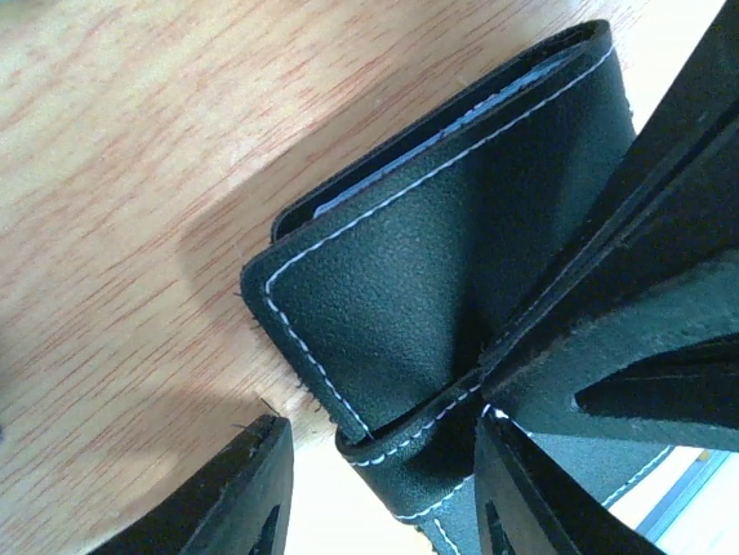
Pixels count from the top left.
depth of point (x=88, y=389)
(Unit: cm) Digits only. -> 8.0
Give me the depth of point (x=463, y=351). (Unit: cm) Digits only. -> 9.1
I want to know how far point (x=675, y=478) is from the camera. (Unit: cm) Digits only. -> 17.9
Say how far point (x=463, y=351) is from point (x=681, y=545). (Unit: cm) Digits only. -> 17.4
